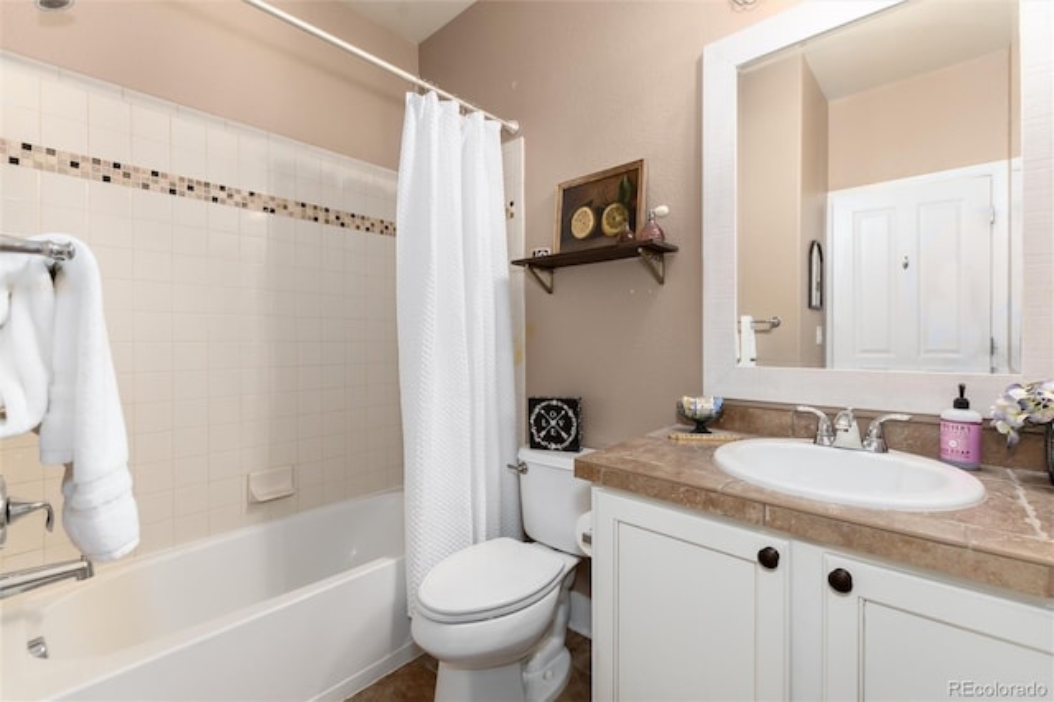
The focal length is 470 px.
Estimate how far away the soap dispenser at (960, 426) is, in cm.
99.2
